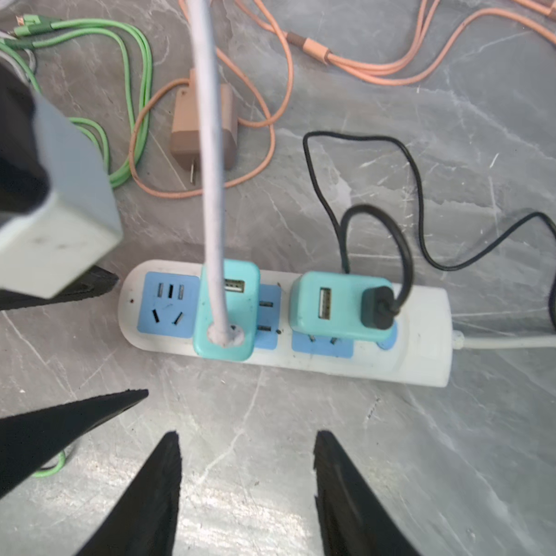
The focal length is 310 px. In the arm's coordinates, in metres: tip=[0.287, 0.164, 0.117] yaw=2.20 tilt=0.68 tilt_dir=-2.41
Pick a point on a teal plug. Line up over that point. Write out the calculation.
Teal plug: at (327, 294)
Where the gripper would land: (263, 395)
Gap right in the picture: about 0.031 m
Gap up in the picture: about 0.049 m
Picture right, in the arm's axes = (cos(yaw), sin(yaw)) = (cos(2.20), sin(2.20)) = (-0.589, 0.808)
Picture up, in the arm's axes = (-sin(yaw), cos(yaw)) = (-0.808, -0.589)
Move = gap right * picture right + gap up * picture up = 0.031 * (-0.589, 0.808) + 0.049 * (-0.808, -0.589) = (-0.058, -0.004) m
Target = tip + move = (0.287, 0.164) + (-0.058, -0.004) = (0.229, 0.160) m
Distance to move = sqrt((-0.058)^2 + (-0.004)^2) = 0.058 m
Already lined up (within 0.02 m)? 0.058 >= 0.02, so no
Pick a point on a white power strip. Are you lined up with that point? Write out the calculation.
White power strip: at (417, 362)
Where the gripper would land: (263, 395)
Gap right in the picture: about 0.085 m
Gap up in the picture: about 0.021 m
Picture right, in the arm's axes = (cos(yaw), sin(yaw)) = (cos(2.20), sin(2.20)) = (-0.589, 0.808)
Picture up, in the arm's axes = (-sin(yaw), cos(yaw)) = (-0.808, -0.589)
Move = gap right * picture right + gap up * picture up = 0.085 * (-0.589, 0.808) + 0.021 * (-0.808, -0.589) = (-0.067, 0.056) m
Target = tip + move = (0.287, 0.164) + (-0.067, 0.056) = (0.220, 0.220) m
Distance to move = sqrt((-0.067)^2 + 0.056^2) = 0.087 m
Lined up (within 0.02 m)? 0.087 >= 0.02, so no
